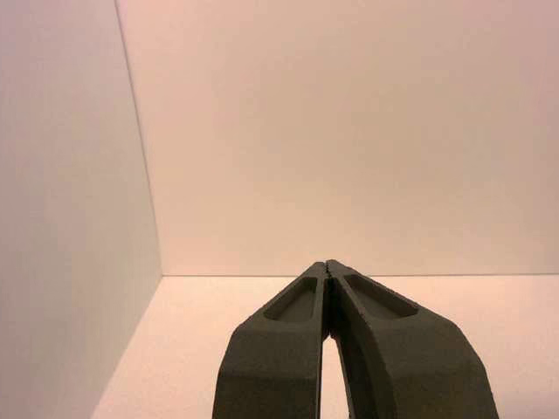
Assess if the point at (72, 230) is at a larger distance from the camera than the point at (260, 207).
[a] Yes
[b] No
b
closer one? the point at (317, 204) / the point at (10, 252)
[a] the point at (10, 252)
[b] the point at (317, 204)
a
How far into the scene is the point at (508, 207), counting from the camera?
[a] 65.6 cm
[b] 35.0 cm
a
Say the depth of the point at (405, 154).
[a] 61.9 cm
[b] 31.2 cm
a
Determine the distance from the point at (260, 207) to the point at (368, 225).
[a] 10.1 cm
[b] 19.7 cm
b
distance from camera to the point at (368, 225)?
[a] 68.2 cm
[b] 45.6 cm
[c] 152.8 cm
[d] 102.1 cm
a
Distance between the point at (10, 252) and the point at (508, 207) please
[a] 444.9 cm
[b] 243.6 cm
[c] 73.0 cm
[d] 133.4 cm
c
